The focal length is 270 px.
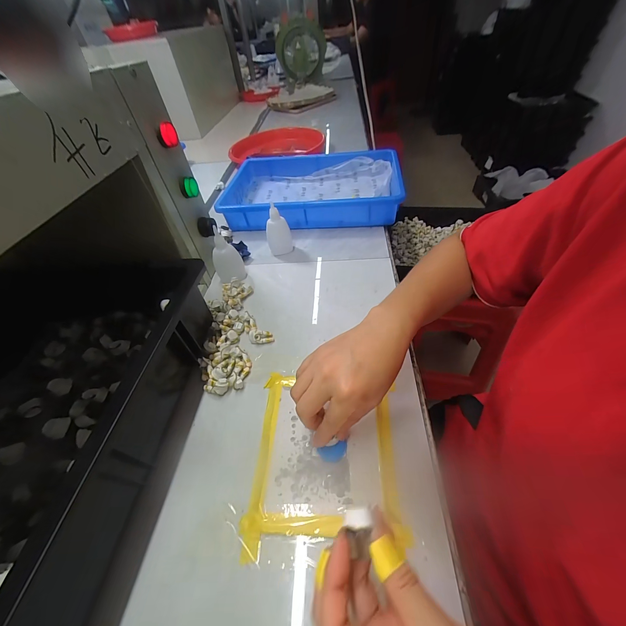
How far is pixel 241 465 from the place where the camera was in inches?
10.94

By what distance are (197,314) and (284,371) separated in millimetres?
141

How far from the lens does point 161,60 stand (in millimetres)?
858

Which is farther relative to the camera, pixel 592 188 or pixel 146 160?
pixel 146 160

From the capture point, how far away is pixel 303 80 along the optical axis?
1426 mm

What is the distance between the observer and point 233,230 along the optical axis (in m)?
0.574

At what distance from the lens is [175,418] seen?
12.75 inches

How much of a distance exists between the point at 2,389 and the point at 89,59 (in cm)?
112.5

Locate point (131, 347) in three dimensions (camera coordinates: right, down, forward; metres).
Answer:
(-0.228, 0.044, 0.344)

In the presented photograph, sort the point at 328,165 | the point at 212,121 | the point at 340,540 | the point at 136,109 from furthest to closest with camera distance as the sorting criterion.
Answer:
the point at 212,121 > the point at 328,165 > the point at 136,109 > the point at 340,540

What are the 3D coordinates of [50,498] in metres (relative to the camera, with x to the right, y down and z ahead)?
(-0.232, 0.164, 0.241)

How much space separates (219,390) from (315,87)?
1.513 m

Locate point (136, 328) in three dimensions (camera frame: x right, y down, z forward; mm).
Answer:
(-241, 21, 371)

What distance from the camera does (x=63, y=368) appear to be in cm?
34.2

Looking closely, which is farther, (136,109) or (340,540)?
(136,109)

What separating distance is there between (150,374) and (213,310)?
121mm

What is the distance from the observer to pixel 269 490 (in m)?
0.256

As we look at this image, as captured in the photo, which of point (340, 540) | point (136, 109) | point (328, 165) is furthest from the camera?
point (328, 165)

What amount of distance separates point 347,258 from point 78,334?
0.418 m

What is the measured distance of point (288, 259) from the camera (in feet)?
1.647

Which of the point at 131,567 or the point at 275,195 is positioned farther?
the point at 275,195

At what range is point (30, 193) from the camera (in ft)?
0.822

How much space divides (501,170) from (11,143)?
8.551 ft
